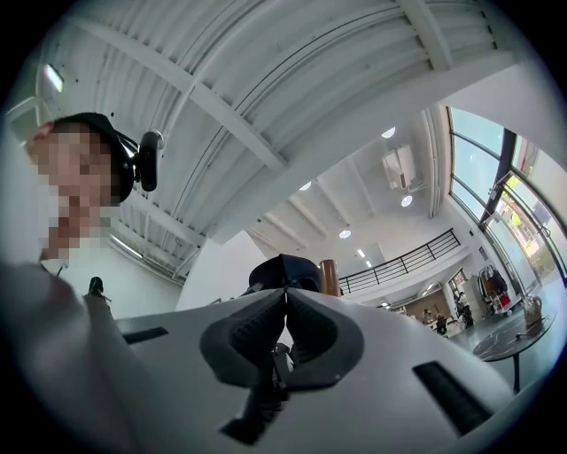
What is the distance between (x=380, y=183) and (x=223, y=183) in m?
5.180

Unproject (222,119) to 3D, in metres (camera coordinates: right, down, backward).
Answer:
(-0.468, -0.797, -0.819)

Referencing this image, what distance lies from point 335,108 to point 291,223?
17.298ft

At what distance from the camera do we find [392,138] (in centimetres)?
296.9

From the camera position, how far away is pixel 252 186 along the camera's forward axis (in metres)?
1.434

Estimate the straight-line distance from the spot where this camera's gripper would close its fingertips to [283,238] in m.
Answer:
6.774

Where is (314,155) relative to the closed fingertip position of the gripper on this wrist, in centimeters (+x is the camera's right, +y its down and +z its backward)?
(25.3, -59.0, -87.5)

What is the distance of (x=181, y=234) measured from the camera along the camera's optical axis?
1.939m

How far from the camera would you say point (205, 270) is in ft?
5.209

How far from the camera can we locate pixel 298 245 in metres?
7.165

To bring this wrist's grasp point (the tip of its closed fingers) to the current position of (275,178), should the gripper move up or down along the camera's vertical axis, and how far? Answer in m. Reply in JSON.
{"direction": "up", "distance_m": 0.450}

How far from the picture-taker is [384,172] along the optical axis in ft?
12.707

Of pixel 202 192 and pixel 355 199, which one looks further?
pixel 355 199

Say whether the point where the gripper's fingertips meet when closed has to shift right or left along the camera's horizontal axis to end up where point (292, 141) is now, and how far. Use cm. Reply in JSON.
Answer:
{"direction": "right", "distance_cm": 8.9}

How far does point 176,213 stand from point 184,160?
40.12 inches

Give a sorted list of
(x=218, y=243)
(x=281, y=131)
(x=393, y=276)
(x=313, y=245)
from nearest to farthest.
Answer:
1. (x=281, y=131)
2. (x=218, y=243)
3. (x=393, y=276)
4. (x=313, y=245)

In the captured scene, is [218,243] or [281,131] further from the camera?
[218,243]

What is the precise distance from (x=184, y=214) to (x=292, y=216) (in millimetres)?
4410

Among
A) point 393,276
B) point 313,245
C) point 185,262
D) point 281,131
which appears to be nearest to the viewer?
point 281,131

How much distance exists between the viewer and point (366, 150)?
11.312ft

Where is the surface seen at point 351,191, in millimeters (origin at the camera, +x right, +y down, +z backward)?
(2544, -1180, -4669)

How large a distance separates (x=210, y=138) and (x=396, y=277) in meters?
6.699

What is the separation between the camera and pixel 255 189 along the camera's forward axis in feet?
4.461

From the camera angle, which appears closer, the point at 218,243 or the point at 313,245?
the point at 218,243

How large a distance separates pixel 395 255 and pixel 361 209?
2.502 metres

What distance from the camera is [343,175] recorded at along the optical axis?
13.883ft

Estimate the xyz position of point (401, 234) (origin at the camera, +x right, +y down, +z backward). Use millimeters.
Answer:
(5147, 497, -4715)
